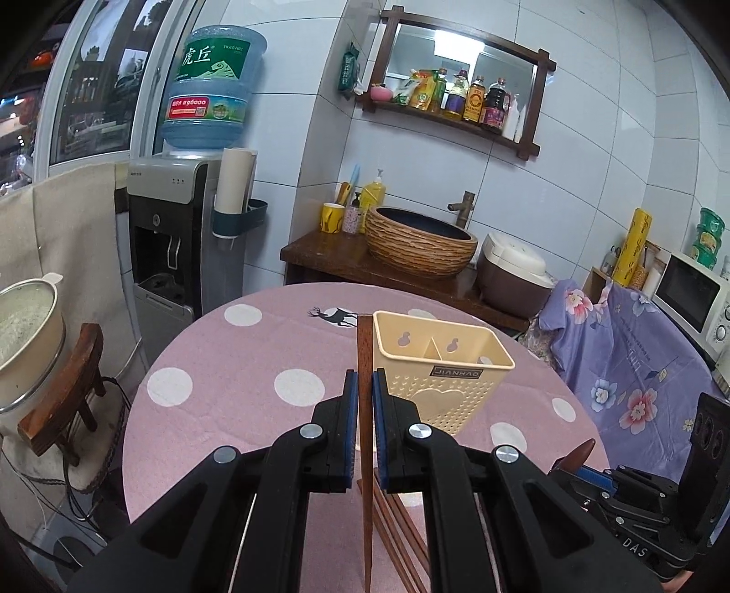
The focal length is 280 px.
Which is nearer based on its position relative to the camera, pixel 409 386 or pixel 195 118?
pixel 409 386

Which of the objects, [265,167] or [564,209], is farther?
[564,209]

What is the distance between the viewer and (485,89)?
2.524ft

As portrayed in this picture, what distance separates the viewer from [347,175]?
1098mm

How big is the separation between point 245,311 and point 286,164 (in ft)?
1.673

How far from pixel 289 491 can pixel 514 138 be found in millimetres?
1202

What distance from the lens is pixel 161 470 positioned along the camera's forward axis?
195mm

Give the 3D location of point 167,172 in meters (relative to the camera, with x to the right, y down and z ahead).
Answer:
(-0.498, -0.334, 0.511)

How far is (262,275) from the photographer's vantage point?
929mm

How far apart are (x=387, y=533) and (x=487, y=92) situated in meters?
1.270

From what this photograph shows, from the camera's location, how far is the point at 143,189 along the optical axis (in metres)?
0.538

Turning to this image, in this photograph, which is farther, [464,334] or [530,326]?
[530,326]

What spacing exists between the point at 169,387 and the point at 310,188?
77.5 cm

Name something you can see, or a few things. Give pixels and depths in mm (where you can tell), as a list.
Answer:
- cream utensil holder (450, 379): 243 mm
- woven basin (420, 247): 754 mm
- single brown chopstick (364, 365): 122 mm
- water dispenser (183, 256)
- yellow cup (332, 218): 1015 mm
- round table (219, 361): 362 mm

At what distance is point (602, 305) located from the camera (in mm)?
851

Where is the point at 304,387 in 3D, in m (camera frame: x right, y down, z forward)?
(-0.085, 0.111, 0.366)

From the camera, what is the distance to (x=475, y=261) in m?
1.069

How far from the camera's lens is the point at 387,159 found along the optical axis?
1.040m
